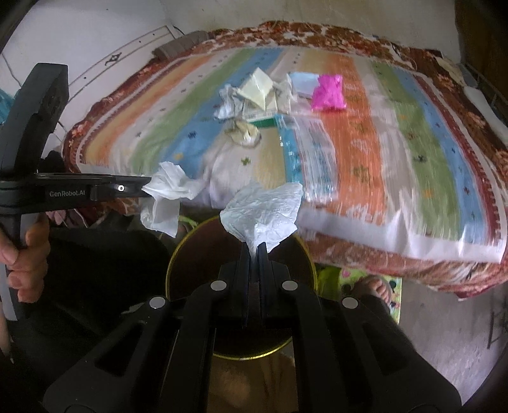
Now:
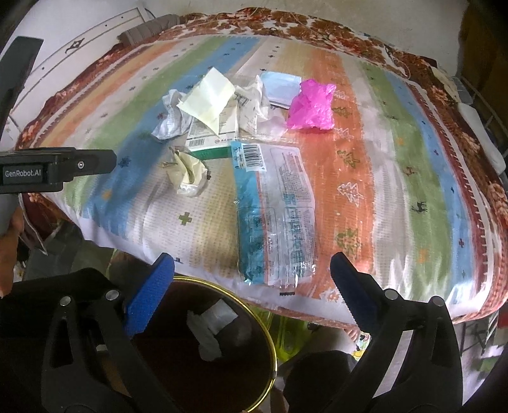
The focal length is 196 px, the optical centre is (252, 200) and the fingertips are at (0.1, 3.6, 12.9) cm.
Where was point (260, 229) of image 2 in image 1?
[299, 160]
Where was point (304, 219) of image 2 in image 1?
[328, 157]
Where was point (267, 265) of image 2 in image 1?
[305, 183]
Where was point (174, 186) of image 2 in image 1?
[236, 143]
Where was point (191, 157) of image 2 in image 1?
[248, 124]
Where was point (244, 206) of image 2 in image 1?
[287, 147]
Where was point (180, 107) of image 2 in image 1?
[236, 95]
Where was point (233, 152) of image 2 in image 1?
[276, 120]
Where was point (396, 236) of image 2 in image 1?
[401, 176]
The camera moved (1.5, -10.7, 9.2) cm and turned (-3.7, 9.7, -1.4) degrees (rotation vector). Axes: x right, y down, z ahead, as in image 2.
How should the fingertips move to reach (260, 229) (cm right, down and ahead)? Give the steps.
Same point in image 1: (299, 160)
Lens distortion: small
Without the rotation = (299, 160) rotated by (3.7, -9.7, 1.4) degrees = (266, 149)
Shift in y = 149 - 229 = -80 px
Pixels from centre = 149 - 200 = -51 px
Depth = (focal length × move down - pixels from centre × move ahead) / shift = (196 × (-10.7) - (-51) × 9.2) / (-80) = (-2097.2 - (-469.2)) / (-80) = -1628 / (-80) = 20.4 cm
Right of the camera = (x - centre x) × depth / focal length = (260 - 252) × 20.4 / 196 = 0.8 cm
Down from the camera = (y - centre y) × depth / focal length = (229 - 200) × 20.4 / 196 = 3.0 cm
Offset = (right, down, depth) - fingertips = (0.8, 3.0, 20.4) - (0.1, 3.6, 12.9) = (0.7, -0.6, 7.5) cm
Is that point where the fingertips would close? no
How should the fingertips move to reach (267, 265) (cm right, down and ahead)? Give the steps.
Same point in image 1: (305, 183)
Lens distortion: small
Without the rotation = (305, 183) rotated by (3.7, -9.7, 1.4) degrees = (271, 172)
Shift in y = 172 - 265 = -93 px
Pixels from centre = 172 - 200 = -28 px
Depth = (focal length × move down - pixels from centre × move ahead) / shift = (196 × (-10.7) - (-28) × 9.2) / (-93) = (-2097.2 - (-257.6)) / (-93) = -1839.6 / (-93) = 19.8 cm
Right of the camera ≈ 1.6 cm
Down from the camera ≈ 6.8 cm
Offset = (right, down, depth) - fingertips = (1.6, 6.8, 19.8) - (0.1, 3.6, 12.9) = (1.5, 3.2, 6.9) cm
Is that point where the fingertips would close? no
